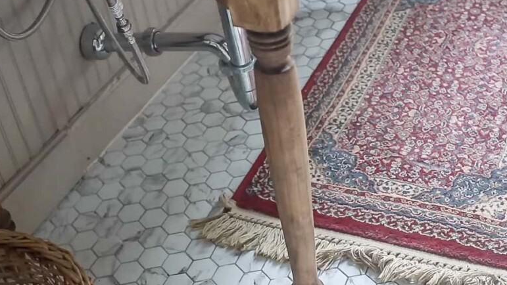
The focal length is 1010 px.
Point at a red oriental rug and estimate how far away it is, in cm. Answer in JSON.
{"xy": [444, 129], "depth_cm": 191.1}
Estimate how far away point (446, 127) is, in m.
1.914
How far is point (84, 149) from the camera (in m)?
1.881
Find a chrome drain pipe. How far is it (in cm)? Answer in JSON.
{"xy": [187, 41], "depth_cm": 183.1}
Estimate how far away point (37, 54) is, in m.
1.758
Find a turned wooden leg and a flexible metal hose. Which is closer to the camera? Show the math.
Turned wooden leg: pixel (287, 147), depth ≈ 136.7 cm
Flexible metal hose: pixel (112, 6), depth ≈ 171.5 cm
Depths: 136.7 < 171.5
Answer: turned wooden leg
